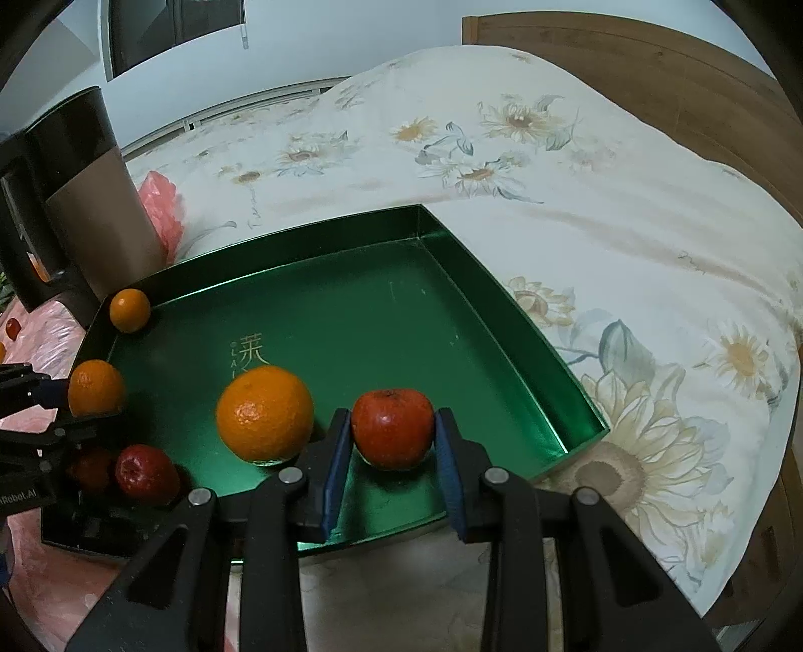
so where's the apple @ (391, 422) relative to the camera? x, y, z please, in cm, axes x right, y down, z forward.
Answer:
(-0.1, 2.9, 10.3)
